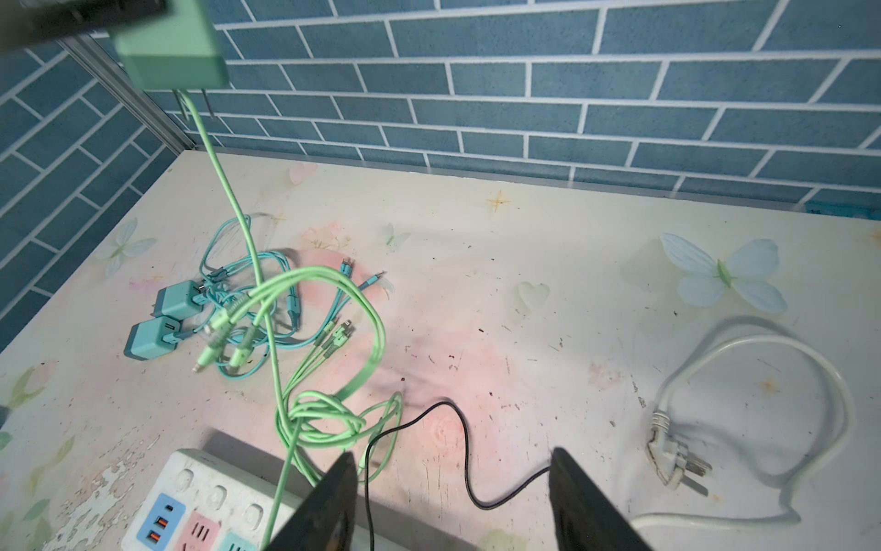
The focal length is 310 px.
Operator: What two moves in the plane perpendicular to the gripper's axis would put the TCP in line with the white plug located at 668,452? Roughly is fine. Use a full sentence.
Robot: To line the gripper up with the white plug located at 668,452 in its own frame, it should move 18cm right and 14cm down.
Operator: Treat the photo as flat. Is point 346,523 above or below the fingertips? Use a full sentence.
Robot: In the photo, point 346,523 is below the fingertips.
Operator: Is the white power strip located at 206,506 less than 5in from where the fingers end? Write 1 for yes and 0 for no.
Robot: 0
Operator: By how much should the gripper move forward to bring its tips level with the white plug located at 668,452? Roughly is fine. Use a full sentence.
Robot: Measured along the approach axis, the fingertips are short of the white plug located at 668,452 by 11cm.
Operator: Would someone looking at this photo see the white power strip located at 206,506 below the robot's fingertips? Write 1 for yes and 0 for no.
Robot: 1.
